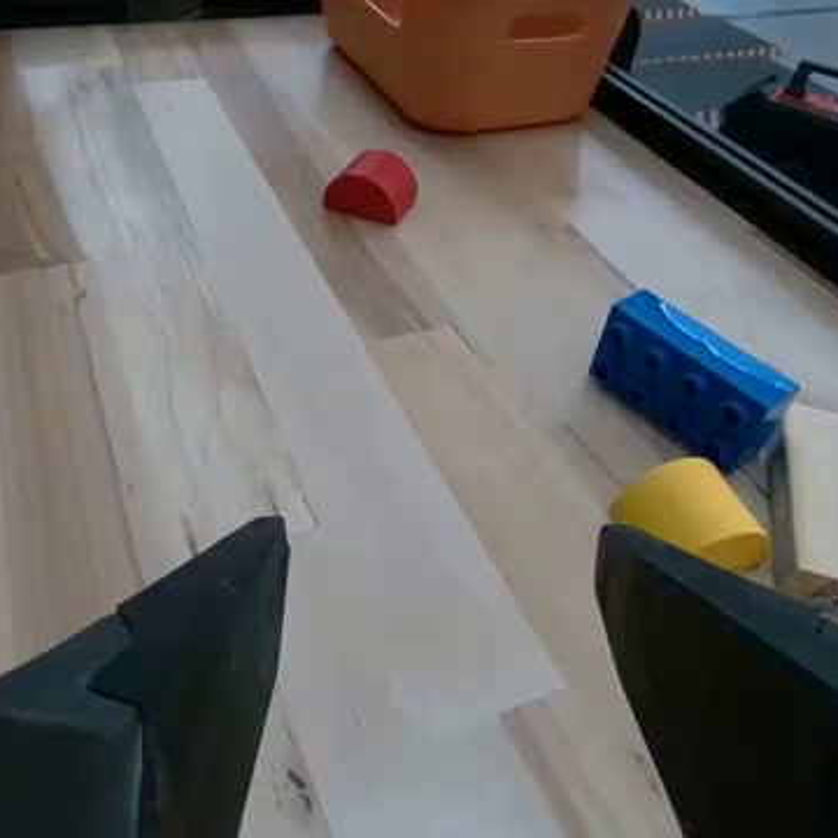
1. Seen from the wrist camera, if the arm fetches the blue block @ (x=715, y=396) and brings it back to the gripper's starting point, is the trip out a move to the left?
No
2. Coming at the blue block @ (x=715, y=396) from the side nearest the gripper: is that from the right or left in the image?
Left
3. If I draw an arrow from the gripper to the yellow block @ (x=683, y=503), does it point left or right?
Right
